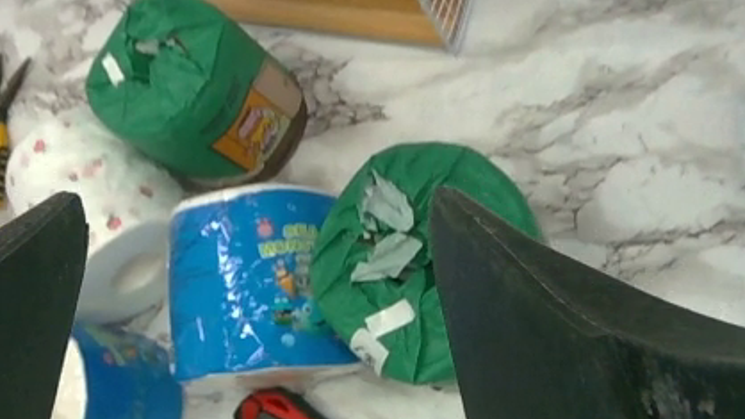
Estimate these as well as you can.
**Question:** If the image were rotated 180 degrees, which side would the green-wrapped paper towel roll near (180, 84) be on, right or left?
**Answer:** right

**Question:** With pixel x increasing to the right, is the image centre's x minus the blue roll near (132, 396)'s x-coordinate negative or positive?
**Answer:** positive

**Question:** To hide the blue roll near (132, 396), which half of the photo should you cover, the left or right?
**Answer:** left

